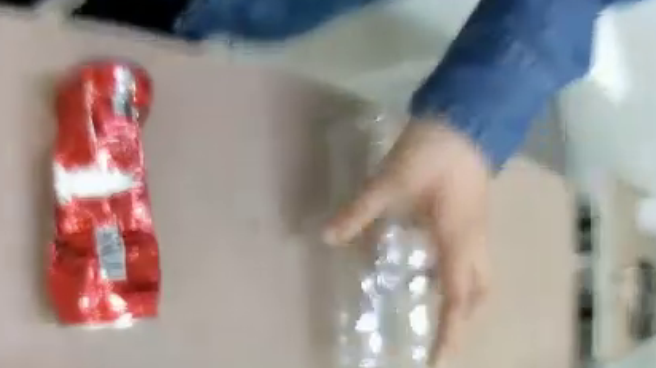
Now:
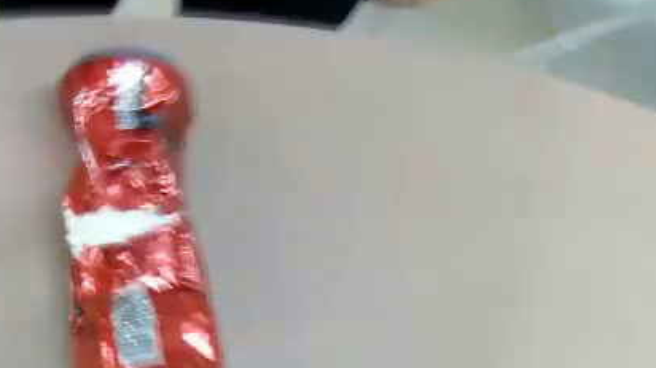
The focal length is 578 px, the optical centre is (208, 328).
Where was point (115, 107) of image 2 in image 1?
[113, 99]
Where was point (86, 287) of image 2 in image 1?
[72, 225]
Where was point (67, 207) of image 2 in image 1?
[58, 165]
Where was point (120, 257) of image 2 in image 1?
[103, 206]
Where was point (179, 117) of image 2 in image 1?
[145, 110]
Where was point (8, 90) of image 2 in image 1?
[5, 66]
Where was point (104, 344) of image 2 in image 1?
[88, 267]
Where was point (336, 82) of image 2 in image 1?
[237, 94]
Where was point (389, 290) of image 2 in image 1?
[260, 252]
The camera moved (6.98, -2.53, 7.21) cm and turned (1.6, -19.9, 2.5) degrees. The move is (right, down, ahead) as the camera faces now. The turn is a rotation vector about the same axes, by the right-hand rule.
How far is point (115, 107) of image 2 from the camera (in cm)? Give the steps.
Same point in image 1: (113, 99)
Lens distortion: too large to triangulate
Estimated depth ≈ 18.3 cm
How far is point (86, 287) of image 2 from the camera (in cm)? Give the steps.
Same point in image 1: (72, 225)
Lens distortion: small
Corrected for the turn = (72, 225) rotated by (-1.6, 19.9, -2.5) degrees = (272, 245)
Parallax in x = 272 - 86 = 186 px
Pixels from centre = 272 - 208 = 64 px
Depth = (focal length * move right - pixels from centre * move ahead) / parallax = (578 * 6.98 - 64 * 7.21) / 186 = (4034.44 - 461.44) / 186 = 3573 / 186 = 19.2 cm
